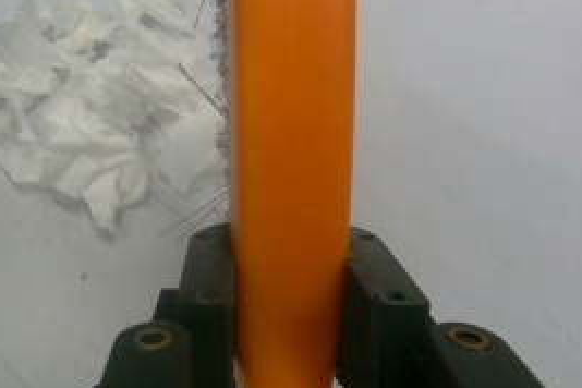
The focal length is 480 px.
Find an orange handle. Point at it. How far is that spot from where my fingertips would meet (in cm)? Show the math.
Where the fingertips would meet: at (276, 264), depth ≈ 11.2 cm
Orange handle: at (293, 14), depth ≈ 7.9 cm
Ahead = object depth − fingertip depth = 7.9 − 11.2 = -3.3 cm
Right of the fingertips ≈ 0.0 cm
Down from the fingertips ≈ -4.4 cm
Total distance = √(ahead² + right² + down²) = √((-3.3)² + 0.0² + (-4.4)²) = 5.5 cm
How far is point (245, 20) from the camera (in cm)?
8.0
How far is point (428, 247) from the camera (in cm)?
19.9
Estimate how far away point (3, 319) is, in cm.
19.2
